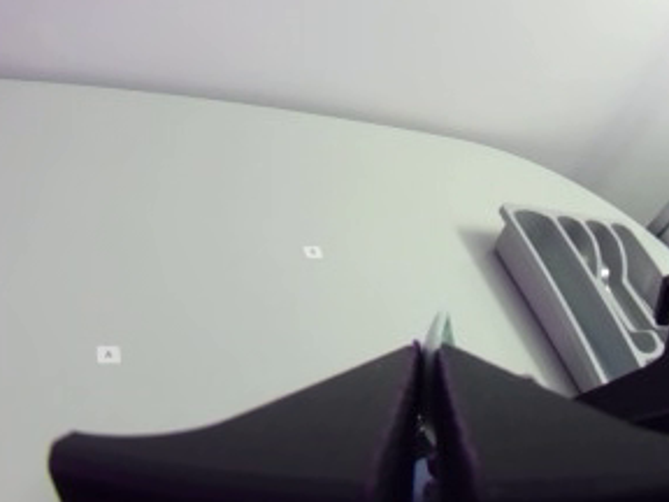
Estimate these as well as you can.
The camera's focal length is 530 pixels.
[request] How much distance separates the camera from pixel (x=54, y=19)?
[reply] roughly 51.8 centimetres
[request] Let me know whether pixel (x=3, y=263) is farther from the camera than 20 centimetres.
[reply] yes
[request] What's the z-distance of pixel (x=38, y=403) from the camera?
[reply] roughly 31.7 centimetres
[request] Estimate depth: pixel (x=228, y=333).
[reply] roughly 42.3 centimetres
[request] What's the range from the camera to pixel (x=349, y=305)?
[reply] roughly 49.4 centimetres
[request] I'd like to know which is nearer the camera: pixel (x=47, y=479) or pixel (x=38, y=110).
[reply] pixel (x=47, y=479)
